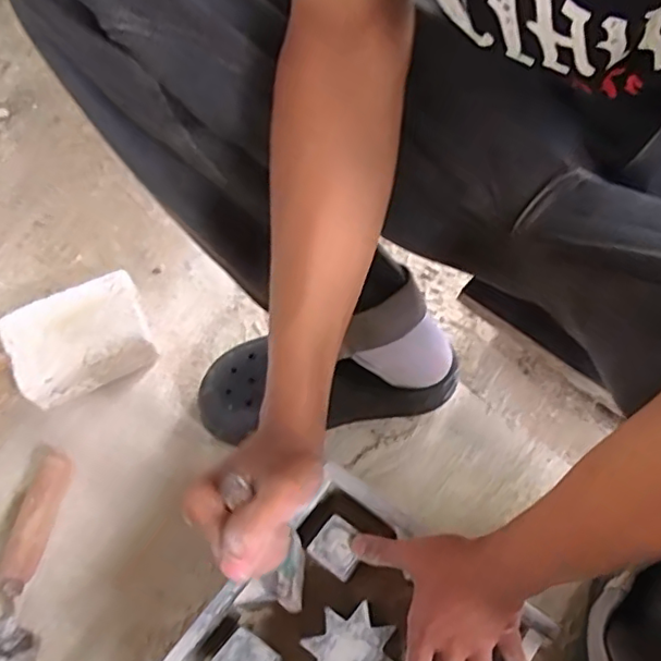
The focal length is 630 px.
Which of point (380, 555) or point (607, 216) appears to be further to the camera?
point (380, 555)

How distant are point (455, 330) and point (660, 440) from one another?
1.714 ft

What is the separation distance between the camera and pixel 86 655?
59.8 cm

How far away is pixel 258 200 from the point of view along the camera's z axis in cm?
51.2

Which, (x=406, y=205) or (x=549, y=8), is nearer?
(x=549, y=8)

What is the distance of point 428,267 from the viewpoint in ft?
2.612

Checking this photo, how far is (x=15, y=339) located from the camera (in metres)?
0.708

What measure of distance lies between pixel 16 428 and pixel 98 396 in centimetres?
8.7

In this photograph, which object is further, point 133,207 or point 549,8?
point 133,207

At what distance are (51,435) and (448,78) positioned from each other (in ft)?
1.778

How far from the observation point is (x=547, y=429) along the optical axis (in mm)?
640

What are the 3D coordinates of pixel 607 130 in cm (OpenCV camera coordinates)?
(17.1, -12.1, 38.6)

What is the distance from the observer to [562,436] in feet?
2.055

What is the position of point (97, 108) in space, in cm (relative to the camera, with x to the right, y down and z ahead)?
(-16.3, -15.5, 49.8)

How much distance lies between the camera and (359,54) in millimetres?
375

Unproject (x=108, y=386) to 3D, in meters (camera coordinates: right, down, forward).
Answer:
(-0.240, 0.067, 0.725)

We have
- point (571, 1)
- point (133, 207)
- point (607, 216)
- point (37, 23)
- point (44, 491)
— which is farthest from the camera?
point (133, 207)

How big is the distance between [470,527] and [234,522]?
14.09 inches

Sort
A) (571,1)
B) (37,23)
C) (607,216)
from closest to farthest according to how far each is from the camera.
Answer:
(571,1)
(607,216)
(37,23)

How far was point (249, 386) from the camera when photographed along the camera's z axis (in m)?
0.648

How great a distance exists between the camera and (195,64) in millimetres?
434

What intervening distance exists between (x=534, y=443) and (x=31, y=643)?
53.9 centimetres

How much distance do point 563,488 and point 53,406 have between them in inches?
22.60
